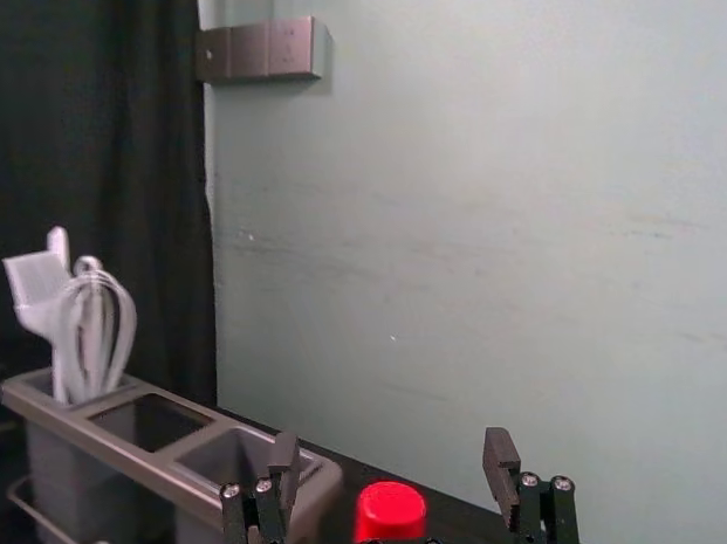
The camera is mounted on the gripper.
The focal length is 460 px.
Query: For this image, determine the depth of the spot at pixel [530, 256].
Result: 683 millimeters
Query: Quick one: depth of the cap seen at [390, 511]?
Result: 197 millimeters
Query: Quick check: how far is the switch panel seen at [258, 50] from the dark curtain seen at [93, 147]?
Result: 333 millimeters
Query: Q: distance between the spot at pixel [208, 144] and the cap seen at [390, 511]?
Result: 865 millimeters
Query: Could you estimate how far the dark curtain seen at [93, 147] is from the camera?
Result: 795 millimeters
Query: How far is the spot at pixel [288, 300] from the spot at pixel [68, 473]?
Result: 620 millimeters
Query: please estimate depth for the switch panel seen at [258, 50]
Result: 794 millimeters
Query: Of the spot at pixel [701, 465] and the spot at pixel [208, 144], which lies nearer to the camera?
Result: The spot at pixel [701, 465]
